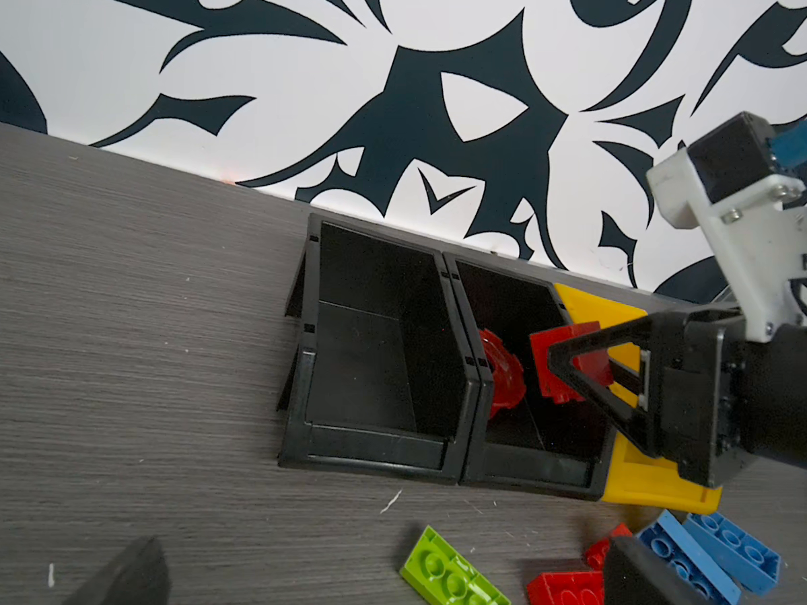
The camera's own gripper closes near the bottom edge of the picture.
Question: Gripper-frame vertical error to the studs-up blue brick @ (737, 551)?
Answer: down by 9.3 inches

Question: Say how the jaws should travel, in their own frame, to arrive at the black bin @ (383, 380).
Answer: right by 0.3 inches, down by 5.3 inches, forward by 10.0 inches

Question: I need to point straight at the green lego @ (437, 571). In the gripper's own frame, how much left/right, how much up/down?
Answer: right by 1.5 inches, down by 6.7 inches

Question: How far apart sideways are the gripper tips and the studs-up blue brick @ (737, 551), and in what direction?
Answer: right by 11.4 inches

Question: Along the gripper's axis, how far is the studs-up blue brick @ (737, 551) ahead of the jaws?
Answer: roughly 6.9 inches

